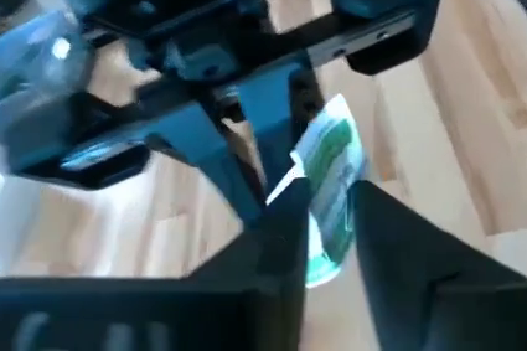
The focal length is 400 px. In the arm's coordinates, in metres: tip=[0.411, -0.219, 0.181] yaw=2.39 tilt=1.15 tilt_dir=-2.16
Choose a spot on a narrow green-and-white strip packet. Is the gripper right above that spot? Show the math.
Narrow green-and-white strip packet: at (330, 184)
Spot straight below the gripper: (337, 201)
Error right in the picture: about 0.002 m
Error up in the picture: about -0.004 m
Picture right, in the arm's axes = (cos(yaw), sin(yaw)) = (cos(2.39), sin(2.39)) = (-0.731, 0.683)
Picture up, in the arm's axes = (-sin(yaw), cos(yaw)) = (-0.683, -0.731)
Move = error right * picture right + error up * picture up = 0.002 * (-0.731, 0.683) + (-0.004) * (-0.683, -0.731) = (0.001, 0.004) m
Target = tip + move = (0.411, -0.219) + (0.001, 0.004) = (0.412, -0.215) m
Distance to move = sqrt(0.001^2 + 0.004^2) = 0.004 m
Lined up (within 0.02 m)? 0.004 < 0.02, so yes
